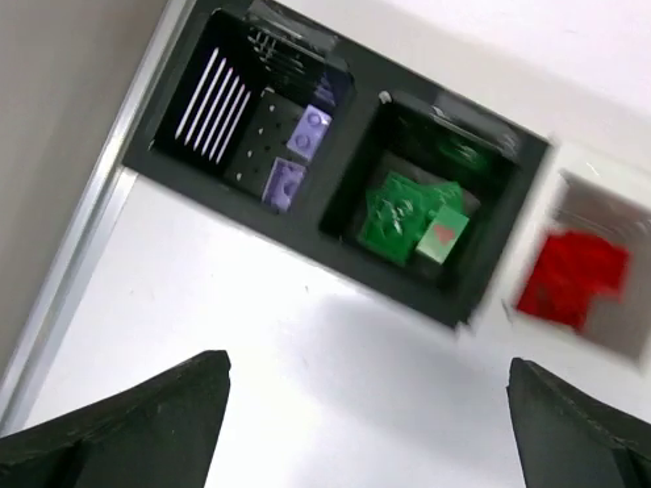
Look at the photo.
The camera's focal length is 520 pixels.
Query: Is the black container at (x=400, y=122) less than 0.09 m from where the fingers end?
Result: no
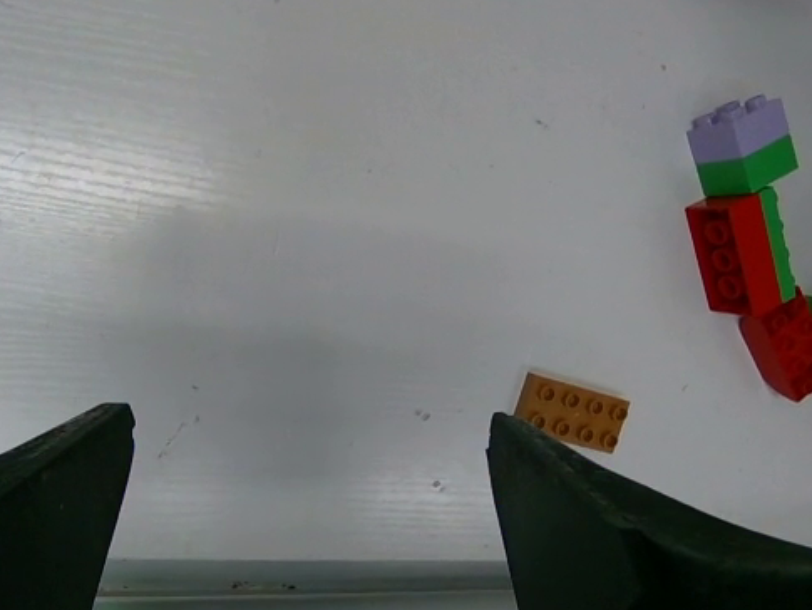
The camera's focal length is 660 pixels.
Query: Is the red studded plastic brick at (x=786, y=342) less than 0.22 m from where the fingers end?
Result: no
